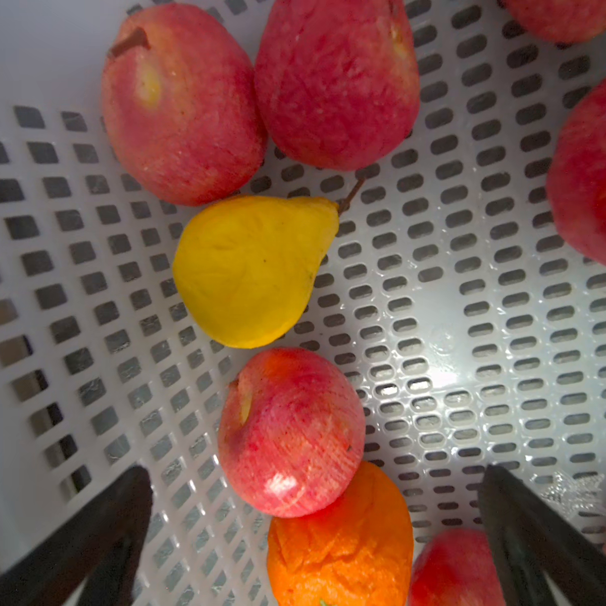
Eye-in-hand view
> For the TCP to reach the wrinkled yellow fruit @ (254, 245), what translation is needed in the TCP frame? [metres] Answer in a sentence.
Getting the fingertips onto the wrinkled yellow fruit @ (254, 245) requires moving 0.018 m to the left, 0.050 m up and 0.044 m forward.
